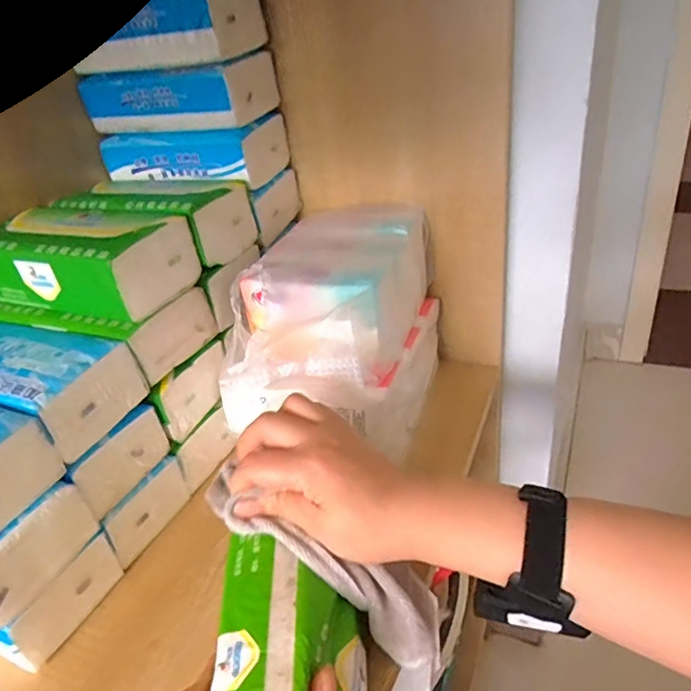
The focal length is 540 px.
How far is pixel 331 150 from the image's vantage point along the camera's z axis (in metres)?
0.563

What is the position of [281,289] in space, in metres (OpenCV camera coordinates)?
(-0.053, -0.047, 0.454)

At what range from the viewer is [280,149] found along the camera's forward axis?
562 mm

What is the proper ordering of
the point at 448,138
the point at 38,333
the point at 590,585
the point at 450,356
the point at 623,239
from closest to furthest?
the point at 590,585 < the point at 38,333 < the point at 448,138 < the point at 450,356 < the point at 623,239

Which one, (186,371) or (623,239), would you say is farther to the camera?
(623,239)

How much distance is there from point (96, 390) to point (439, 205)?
0.358 m

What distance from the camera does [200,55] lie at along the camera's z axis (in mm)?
472

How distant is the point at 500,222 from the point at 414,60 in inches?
6.66

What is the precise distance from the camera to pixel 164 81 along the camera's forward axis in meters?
0.501

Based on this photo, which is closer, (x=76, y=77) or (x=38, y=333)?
(x=38, y=333)

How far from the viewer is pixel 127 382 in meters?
0.410

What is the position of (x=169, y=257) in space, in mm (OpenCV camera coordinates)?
(-140, -70, 435)

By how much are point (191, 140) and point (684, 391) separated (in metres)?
1.364

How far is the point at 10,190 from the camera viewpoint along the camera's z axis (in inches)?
19.20

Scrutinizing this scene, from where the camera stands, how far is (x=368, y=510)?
0.321 metres

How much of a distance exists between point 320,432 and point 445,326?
11.83 inches

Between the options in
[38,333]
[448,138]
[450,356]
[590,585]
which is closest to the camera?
[590,585]

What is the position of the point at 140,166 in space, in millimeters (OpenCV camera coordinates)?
(-211, -184, 559)

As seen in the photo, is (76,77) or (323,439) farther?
(76,77)

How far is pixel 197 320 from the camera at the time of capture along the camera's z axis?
1.551ft

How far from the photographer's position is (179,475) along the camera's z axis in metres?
0.476

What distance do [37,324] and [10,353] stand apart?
5.4 cm

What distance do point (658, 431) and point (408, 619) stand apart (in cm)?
138.7
